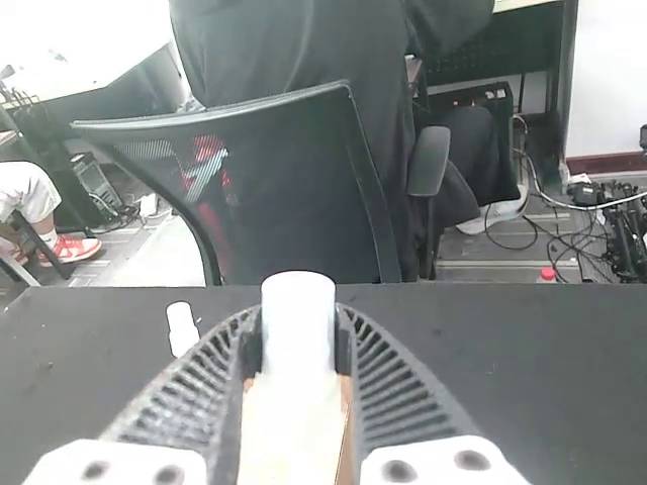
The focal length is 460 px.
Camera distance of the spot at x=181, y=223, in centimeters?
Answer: 210 cm
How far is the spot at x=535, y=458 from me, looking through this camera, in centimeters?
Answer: 34 cm
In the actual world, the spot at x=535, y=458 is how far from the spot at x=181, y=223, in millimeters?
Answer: 1938 mm
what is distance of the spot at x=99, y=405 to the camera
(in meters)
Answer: 0.49 m
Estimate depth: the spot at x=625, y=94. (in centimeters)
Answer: 147 cm
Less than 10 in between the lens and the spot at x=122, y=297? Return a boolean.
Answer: false
